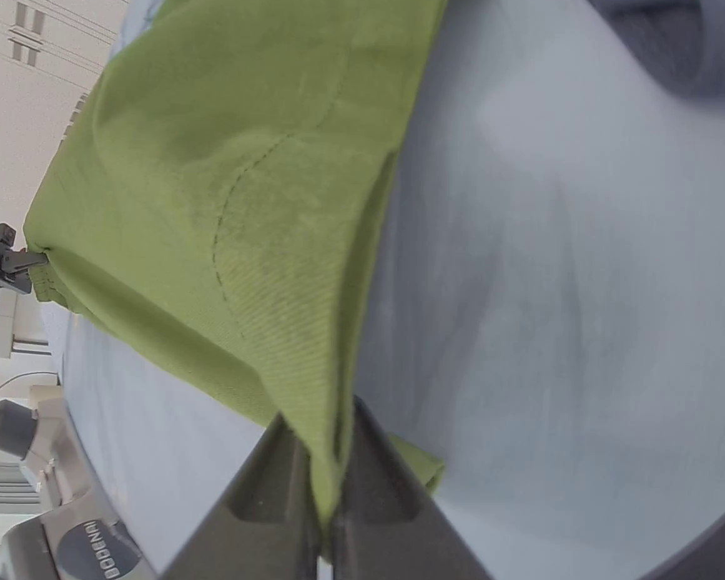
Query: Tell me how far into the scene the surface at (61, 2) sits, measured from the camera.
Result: 74.2 centimeters.
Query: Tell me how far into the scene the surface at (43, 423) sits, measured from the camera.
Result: 33.1 centimeters.
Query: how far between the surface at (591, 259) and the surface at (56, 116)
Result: 292.2 centimeters.
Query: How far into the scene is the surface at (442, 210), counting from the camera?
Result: 8.8 centimeters.
